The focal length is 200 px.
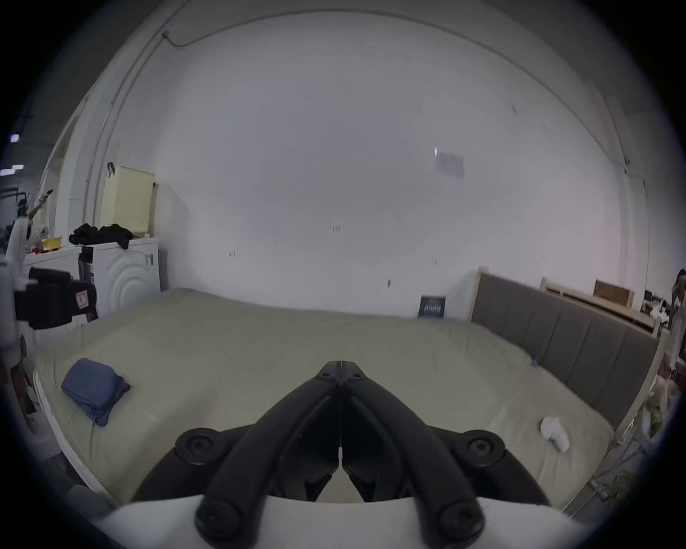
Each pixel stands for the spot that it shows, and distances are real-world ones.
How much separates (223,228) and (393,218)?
1048 mm

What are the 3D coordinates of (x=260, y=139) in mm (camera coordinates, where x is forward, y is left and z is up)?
(1030, 524, 855)

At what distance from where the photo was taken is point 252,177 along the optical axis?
1072 millimetres

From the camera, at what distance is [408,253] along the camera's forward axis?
1.150 metres

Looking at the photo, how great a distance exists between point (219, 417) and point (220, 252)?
1.068 meters

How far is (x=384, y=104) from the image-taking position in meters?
0.991

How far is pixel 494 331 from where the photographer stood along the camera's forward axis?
85.7 centimetres

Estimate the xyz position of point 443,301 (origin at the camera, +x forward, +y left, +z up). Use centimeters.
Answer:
(119.8, -64.4, -16.8)

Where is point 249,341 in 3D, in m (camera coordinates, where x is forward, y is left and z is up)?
(0.677, 0.348, -0.248)

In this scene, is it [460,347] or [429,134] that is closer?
[460,347]

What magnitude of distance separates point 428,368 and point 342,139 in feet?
4.064

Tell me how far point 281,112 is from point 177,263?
126.7 cm

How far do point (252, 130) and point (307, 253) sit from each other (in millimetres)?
907

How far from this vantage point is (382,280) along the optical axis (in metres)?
1.173

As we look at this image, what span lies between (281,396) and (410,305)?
0.956m

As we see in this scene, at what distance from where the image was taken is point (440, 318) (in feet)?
3.724

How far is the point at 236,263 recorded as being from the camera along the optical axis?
3.785 ft

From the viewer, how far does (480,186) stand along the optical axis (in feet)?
3.539

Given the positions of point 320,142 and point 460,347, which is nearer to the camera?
point 460,347

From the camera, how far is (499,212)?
1105 millimetres

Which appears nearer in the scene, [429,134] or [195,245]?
[429,134]
